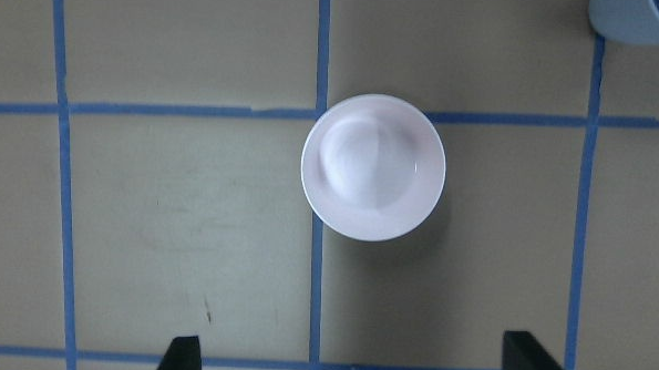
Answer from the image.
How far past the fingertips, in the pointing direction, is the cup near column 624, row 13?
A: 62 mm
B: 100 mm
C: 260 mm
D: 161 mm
C: 260 mm
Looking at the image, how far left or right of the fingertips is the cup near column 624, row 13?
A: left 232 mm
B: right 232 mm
B: right 232 mm
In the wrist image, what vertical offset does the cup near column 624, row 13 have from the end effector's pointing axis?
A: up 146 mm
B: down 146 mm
A: up 146 mm
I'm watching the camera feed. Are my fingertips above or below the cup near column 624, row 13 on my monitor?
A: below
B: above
A: below
